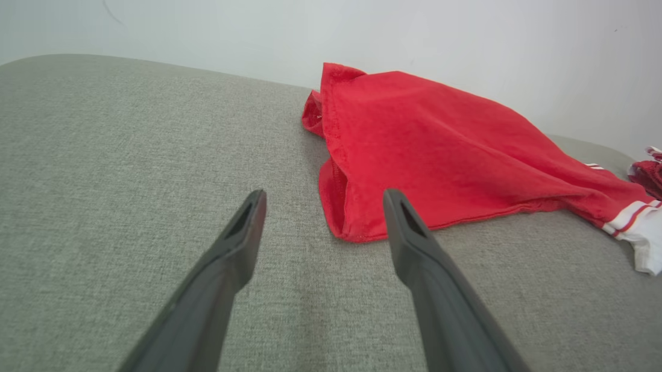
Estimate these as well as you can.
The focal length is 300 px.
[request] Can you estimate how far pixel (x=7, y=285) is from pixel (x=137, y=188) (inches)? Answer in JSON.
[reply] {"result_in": 3.0}
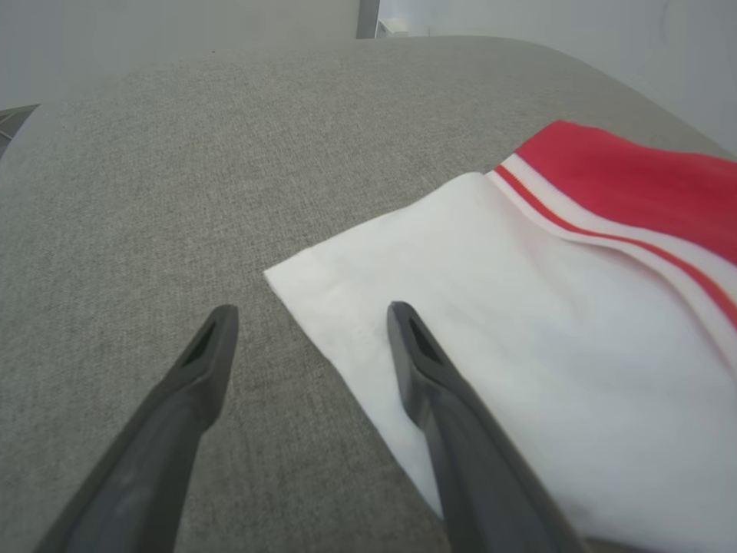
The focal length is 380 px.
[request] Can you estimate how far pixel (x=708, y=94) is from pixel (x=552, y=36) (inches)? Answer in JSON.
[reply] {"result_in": 7.6}
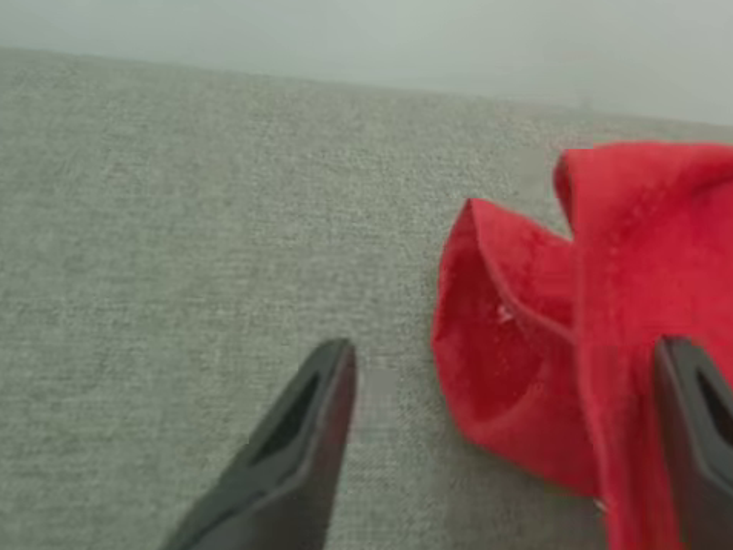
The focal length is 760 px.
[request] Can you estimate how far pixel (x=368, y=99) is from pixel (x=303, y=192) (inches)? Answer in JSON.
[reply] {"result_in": 2.9}
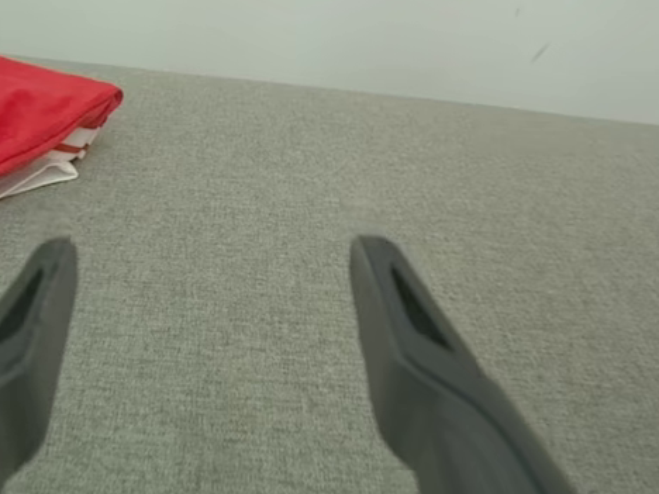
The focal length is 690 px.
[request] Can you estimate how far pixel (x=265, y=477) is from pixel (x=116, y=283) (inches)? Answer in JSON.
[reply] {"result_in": 3.5}
